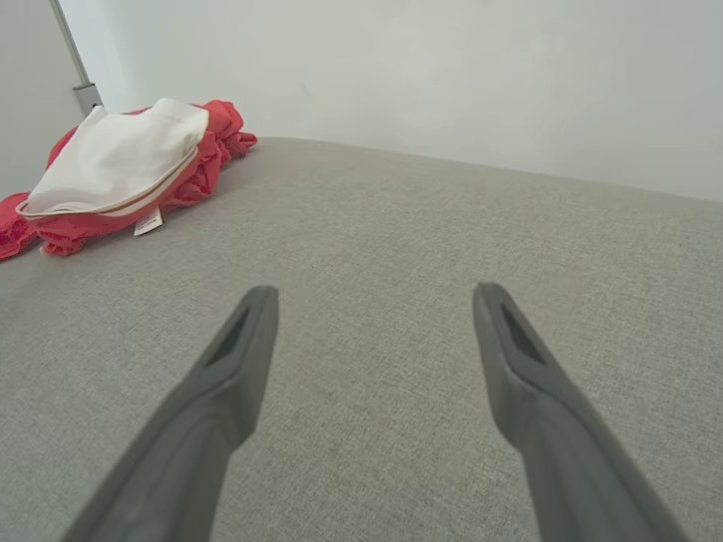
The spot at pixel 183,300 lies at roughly 34.2 centimeters from the camera.
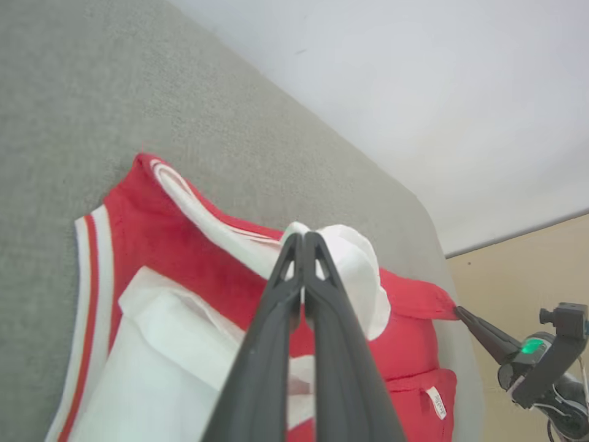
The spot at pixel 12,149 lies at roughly 15.8 centimeters from the camera.
